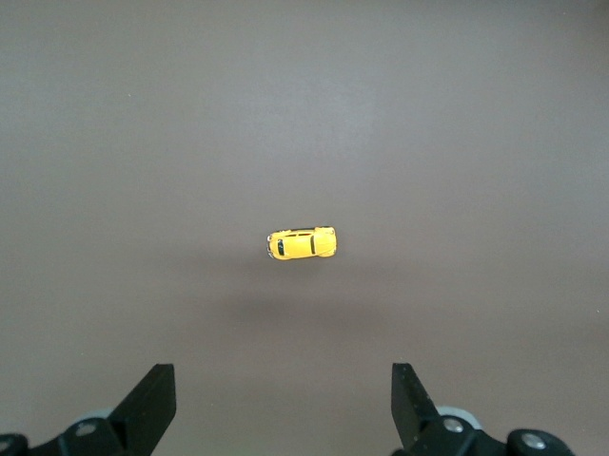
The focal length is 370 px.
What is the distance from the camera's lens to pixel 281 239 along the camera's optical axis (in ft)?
1.884

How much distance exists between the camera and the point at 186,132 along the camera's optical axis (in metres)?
0.574

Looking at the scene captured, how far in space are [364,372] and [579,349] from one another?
37.1 centimetres

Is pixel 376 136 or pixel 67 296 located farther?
pixel 67 296

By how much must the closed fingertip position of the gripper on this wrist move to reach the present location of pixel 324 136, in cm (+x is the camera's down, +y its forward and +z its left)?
(-21.2, 41.0, -3.6)

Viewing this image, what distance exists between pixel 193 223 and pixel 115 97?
22.7 centimetres

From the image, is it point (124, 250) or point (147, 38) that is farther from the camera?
point (124, 250)

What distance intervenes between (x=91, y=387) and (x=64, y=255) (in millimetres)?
239

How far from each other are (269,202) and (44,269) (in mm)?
394

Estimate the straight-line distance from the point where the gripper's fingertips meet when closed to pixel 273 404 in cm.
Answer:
54.1

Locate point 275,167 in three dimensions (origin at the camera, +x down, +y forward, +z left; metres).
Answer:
(-0.102, 0.582, 0.050)

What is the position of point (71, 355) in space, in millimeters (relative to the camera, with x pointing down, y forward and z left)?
(215, 633, 408)

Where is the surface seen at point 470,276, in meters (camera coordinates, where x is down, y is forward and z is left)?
(0.074, 0.609, -0.270)

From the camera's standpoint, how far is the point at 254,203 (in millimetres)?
592

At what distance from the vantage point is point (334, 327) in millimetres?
623

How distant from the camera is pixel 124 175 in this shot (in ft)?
1.917

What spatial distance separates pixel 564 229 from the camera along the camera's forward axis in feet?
1.952

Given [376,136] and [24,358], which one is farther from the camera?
[24,358]

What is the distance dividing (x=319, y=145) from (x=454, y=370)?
448 mm

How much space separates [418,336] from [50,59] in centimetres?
73.1

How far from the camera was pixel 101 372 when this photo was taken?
0.638 metres

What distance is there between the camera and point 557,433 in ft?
2.141

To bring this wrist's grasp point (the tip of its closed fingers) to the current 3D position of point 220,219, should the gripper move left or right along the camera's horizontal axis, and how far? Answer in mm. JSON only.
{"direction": "left", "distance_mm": 130}

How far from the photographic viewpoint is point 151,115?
569mm

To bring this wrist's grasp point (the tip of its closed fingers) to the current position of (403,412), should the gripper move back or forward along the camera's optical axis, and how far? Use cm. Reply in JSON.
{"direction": "back", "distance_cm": 2.6}
